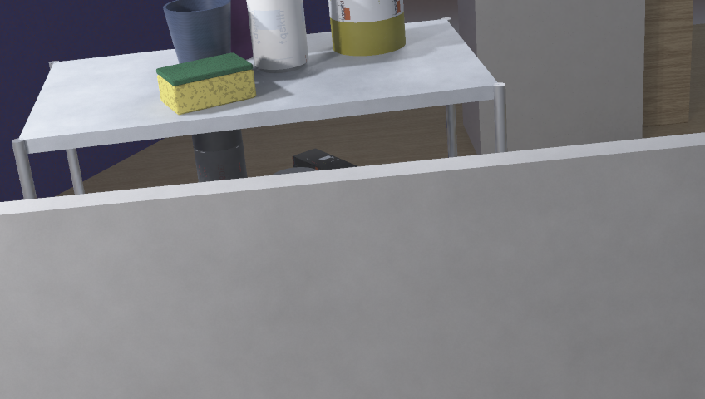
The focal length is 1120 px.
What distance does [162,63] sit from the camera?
134.2 cm

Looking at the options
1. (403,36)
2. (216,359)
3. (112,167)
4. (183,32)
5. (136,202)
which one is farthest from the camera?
(112,167)

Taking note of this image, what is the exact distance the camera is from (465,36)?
4434 mm

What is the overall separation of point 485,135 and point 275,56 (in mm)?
3103

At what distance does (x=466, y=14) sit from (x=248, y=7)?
316.7 centimetres

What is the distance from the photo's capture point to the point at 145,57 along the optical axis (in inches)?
54.00

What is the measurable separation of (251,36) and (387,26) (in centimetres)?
15.9

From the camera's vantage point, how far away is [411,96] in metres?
1.157

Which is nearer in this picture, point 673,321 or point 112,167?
point 673,321

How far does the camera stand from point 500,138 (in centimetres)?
118.1

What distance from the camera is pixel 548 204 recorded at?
0.675 metres

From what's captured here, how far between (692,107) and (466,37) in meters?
1.074

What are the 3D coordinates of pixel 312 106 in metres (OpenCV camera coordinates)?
(-0.042, -0.095, 1.149)

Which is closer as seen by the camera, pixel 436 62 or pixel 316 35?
pixel 436 62

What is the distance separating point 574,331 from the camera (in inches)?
28.01

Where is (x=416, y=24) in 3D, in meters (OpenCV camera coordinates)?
(0.082, -0.221, 1.411)

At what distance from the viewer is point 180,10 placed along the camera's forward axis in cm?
125.9
